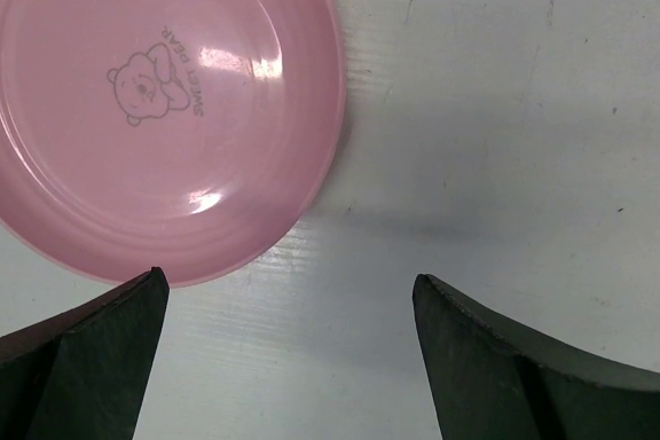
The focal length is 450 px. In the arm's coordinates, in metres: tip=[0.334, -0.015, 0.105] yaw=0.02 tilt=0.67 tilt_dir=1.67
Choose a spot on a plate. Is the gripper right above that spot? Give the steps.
Plate: at (143, 102)
Where the gripper would land: (308, 222)
Offset right in the image: about -0.087 m
Offset up in the image: about 0.062 m
Image right, in the arm's axes = (cos(yaw), sin(yaw)) = (cos(0.02), sin(0.02)) = (1.000, 0.020)
Image up, in the arm's axes = (-sin(yaw), cos(yaw)) = (-0.020, 1.000)
Move = offset right * image right + offset up * image up = -0.087 * (1.000, 0.020) + 0.062 * (-0.020, 1.000) = (-0.088, 0.060) m
Goal = tip + move = (0.334, -0.015) + (-0.088, 0.060) = (0.246, 0.045) m
Length of the move = sqrt((-0.088)^2 + 0.060^2) = 0.107 m
Lined up (within 0.02 m)? 0.107 >= 0.02, so no
